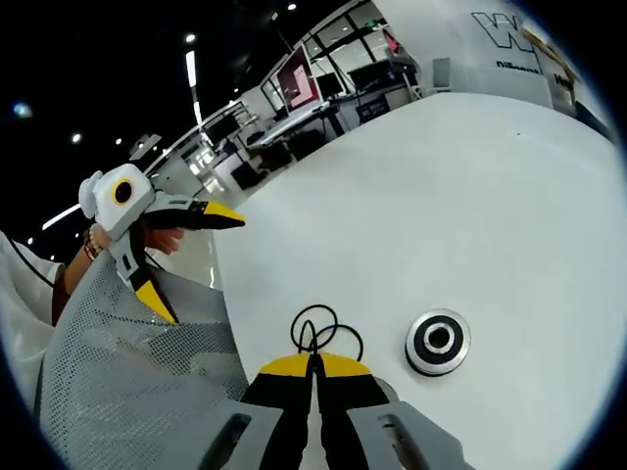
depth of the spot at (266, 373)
~0.076 metres
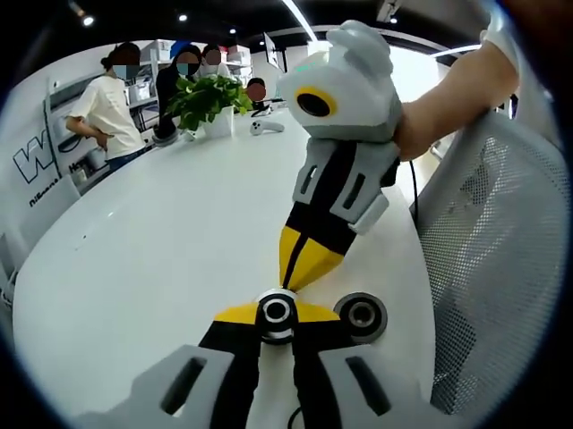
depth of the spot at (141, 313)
~0.132 metres
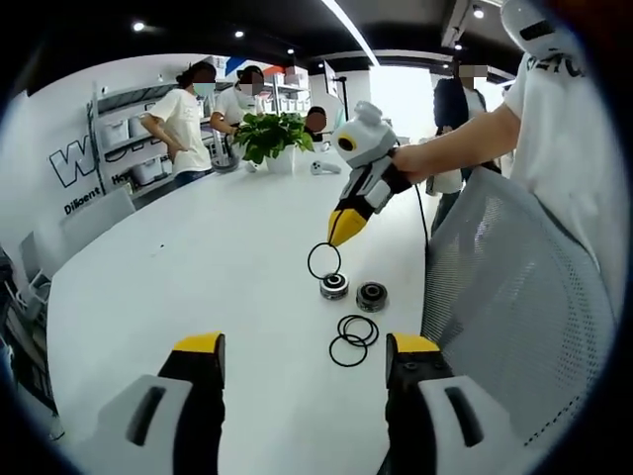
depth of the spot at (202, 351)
~0.081 metres
